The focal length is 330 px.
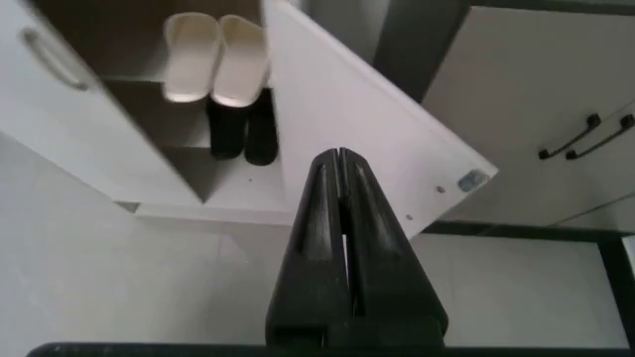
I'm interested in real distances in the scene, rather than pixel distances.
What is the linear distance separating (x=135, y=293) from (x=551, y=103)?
112.4 centimetres

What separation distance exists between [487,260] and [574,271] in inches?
11.04

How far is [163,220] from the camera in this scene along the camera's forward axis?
1.05m

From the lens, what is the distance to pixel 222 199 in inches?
36.61

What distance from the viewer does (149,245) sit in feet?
3.38

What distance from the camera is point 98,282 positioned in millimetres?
992

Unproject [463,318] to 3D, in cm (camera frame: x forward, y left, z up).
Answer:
(98.1, -45.1, -43.3)

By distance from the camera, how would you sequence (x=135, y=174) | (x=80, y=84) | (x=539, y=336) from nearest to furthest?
1. (x=80, y=84)
2. (x=135, y=174)
3. (x=539, y=336)

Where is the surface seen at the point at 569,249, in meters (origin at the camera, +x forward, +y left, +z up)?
(1.050, -0.827, -0.238)

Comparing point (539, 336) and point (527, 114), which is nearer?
point (527, 114)

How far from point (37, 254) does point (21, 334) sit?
0.23m

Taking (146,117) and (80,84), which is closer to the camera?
(80,84)

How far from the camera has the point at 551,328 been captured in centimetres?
98.3

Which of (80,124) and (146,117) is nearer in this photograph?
(80,124)

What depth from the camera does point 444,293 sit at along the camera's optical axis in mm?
1000

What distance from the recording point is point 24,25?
0.35 metres

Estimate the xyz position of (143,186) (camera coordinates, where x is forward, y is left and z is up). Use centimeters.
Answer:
(78.1, 41.3, -2.5)

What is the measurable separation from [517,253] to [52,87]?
1.24 meters

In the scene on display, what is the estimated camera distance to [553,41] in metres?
0.36

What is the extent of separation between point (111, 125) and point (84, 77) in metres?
0.11

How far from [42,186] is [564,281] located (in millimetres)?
1735

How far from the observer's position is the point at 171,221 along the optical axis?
105.3cm

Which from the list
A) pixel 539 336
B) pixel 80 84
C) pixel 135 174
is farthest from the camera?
pixel 539 336
